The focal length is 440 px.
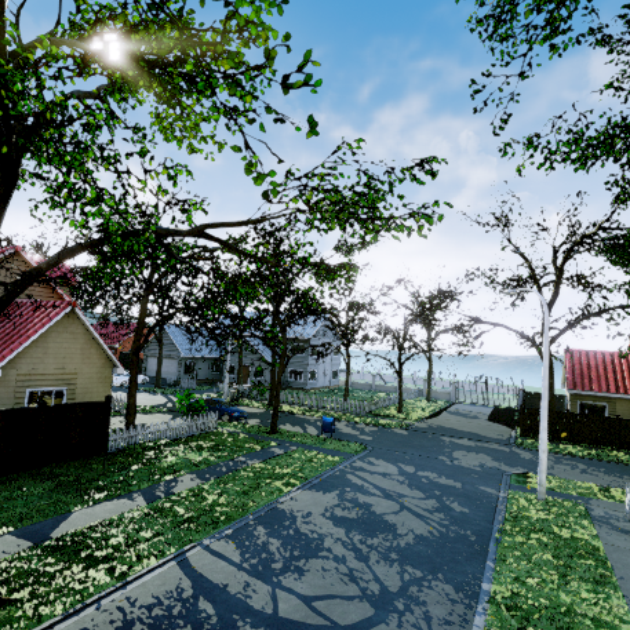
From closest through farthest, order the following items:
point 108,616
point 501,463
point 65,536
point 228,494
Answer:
point 108,616 < point 65,536 < point 228,494 < point 501,463

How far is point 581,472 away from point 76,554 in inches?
938

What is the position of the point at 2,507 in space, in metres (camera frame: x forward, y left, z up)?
(12.20, 9.11, -5.61)

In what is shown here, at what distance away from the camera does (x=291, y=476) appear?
60.3ft

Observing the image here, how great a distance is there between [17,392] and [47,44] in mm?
18349

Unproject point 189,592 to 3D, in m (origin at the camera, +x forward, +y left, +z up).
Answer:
(9.39, 2.75, -6.02)

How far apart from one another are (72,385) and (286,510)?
13.2m

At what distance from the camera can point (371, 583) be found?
10527mm

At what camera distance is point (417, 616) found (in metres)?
9.39

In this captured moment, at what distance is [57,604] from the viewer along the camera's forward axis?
8.29 m

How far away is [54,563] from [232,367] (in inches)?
1679

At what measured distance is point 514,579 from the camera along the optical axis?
11313 mm

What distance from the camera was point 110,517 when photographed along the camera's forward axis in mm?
12452

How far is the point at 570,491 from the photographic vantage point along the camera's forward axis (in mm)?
19572

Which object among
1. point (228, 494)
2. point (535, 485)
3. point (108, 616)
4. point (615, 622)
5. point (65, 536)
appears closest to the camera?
point (108, 616)

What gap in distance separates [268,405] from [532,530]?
26.1 meters

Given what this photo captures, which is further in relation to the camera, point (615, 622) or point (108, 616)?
point (615, 622)

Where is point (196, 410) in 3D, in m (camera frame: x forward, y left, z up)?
(24.86, 6.88, -5.47)

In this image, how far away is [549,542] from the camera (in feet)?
45.1

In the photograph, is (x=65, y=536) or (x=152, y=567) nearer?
(x=152, y=567)

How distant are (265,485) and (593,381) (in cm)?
3152

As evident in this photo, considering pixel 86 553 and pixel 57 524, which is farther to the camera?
pixel 57 524

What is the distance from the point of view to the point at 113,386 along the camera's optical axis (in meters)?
44.6
